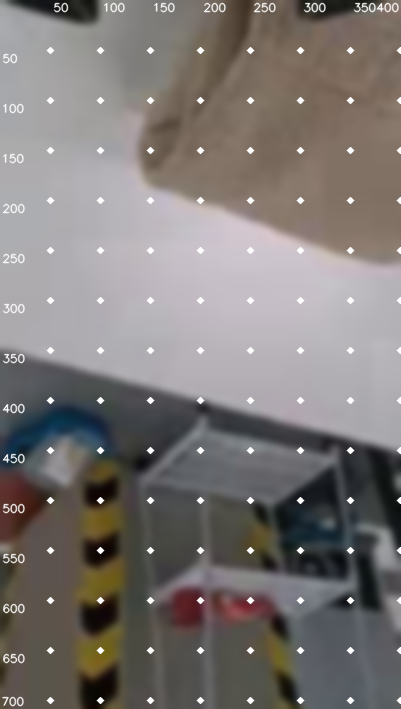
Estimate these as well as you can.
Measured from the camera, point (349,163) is 12.2 in away.
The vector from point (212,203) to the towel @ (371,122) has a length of 3.3 in.
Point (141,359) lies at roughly 20.4 in from the camera.
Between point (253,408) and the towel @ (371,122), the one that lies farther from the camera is point (253,408).
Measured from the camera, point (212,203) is 12.6 in away.
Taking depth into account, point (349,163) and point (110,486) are 85.2 in apart.
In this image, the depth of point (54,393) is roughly 81.5 in.
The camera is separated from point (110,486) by 93.5 in.
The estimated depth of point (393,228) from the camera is 14.1 in.
